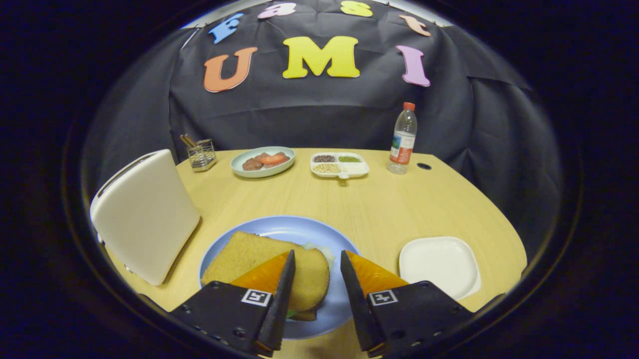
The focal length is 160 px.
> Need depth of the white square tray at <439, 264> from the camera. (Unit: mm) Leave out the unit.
158
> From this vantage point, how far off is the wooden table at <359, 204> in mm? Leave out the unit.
311
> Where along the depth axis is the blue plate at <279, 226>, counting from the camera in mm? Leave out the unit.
230
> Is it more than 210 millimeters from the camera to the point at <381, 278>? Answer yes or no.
No.
